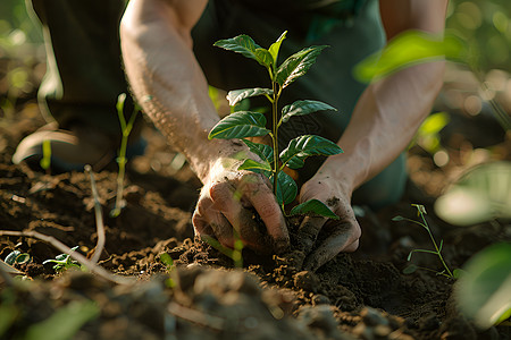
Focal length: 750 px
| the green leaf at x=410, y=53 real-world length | 87 mm |
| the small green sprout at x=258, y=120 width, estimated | 142 mm |
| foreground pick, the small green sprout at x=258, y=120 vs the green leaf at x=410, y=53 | the green leaf |
